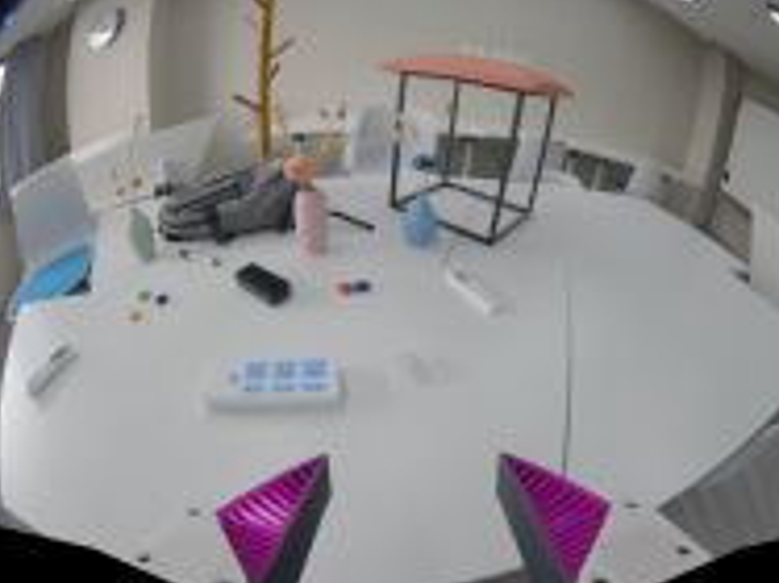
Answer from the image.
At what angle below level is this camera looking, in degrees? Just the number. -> 35
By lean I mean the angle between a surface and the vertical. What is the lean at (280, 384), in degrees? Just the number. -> 88
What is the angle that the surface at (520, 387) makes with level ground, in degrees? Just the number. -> 0
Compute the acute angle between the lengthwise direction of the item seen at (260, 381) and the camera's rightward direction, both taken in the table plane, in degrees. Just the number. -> 6
